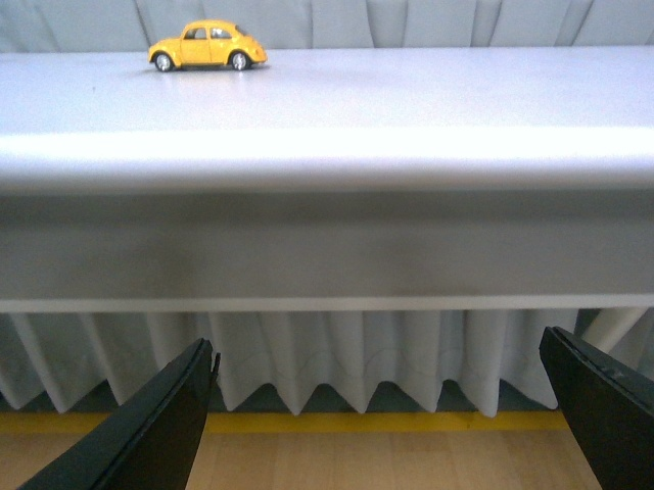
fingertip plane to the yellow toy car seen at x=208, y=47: 37.3 cm
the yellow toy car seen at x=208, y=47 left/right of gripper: Left
